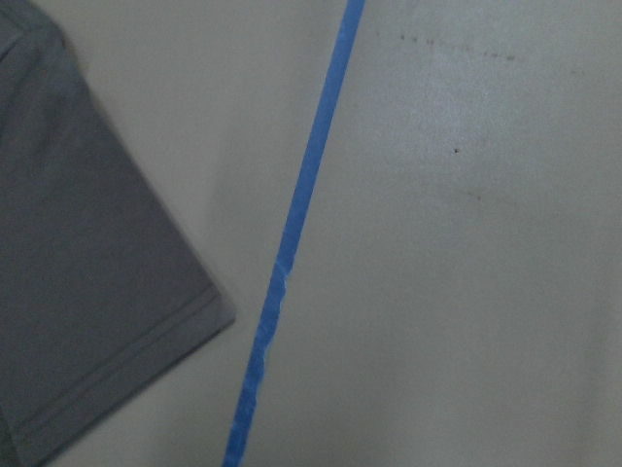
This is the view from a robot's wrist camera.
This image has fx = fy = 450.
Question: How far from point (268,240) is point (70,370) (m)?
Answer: roughly 0.133 m

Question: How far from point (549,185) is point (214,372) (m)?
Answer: roughly 0.209 m

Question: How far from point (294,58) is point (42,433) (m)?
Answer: roughly 0.255 m

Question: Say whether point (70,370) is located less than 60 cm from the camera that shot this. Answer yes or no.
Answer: Yes

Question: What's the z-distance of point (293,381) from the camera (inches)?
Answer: Close to 9.5 in.

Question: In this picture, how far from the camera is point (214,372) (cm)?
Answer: Approximately 24.5 cm.

